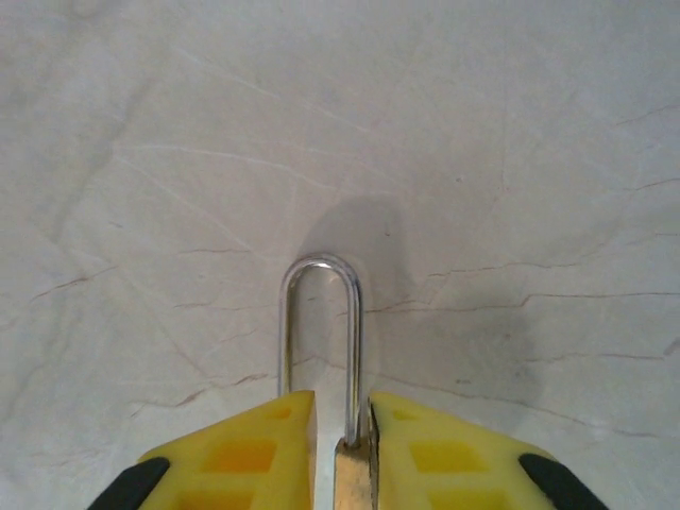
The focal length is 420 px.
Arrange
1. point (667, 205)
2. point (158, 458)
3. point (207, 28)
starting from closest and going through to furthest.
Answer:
point (158, 458)
point (667, 205)
point (207, 28)

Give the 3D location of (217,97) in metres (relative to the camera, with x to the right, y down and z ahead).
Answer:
(-0.034, -0.046, 0.120)

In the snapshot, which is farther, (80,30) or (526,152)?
(80,30)

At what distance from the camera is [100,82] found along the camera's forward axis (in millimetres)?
128

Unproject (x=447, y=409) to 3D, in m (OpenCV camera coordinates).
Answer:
(0.032, 0.043, 0.117)

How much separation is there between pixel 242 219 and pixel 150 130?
0.040m

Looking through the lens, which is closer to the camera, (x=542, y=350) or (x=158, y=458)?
(x=158, y=458)

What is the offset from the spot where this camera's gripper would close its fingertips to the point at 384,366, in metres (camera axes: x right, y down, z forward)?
(0.013, -0.004, 0.026)

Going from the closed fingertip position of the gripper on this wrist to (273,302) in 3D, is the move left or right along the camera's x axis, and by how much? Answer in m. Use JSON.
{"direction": "left", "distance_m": 0.020}

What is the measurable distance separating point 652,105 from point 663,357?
6.1cm

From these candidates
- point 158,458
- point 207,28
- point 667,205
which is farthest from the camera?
point 207,28

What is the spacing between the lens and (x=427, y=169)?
10.9cm

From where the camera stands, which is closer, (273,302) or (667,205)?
(667,205)

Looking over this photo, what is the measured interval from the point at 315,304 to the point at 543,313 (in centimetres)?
6.1

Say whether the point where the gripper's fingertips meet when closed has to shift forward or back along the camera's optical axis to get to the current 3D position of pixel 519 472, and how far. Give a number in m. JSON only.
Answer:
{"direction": "back", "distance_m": 0.033}

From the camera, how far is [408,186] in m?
0.111

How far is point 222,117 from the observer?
121 millimetres

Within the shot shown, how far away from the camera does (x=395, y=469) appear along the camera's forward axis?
0.061 m

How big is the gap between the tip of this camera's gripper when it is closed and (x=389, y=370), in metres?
0.030

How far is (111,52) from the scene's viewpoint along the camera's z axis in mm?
126

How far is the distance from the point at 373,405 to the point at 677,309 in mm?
79

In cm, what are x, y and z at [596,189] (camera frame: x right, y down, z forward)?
(6.4, -1.6, 10.1)

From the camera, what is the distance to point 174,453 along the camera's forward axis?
66mm

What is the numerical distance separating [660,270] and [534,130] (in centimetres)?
4.5

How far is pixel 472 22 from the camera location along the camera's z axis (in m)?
0.102

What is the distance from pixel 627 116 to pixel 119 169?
0.141 m

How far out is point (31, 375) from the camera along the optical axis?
151mm
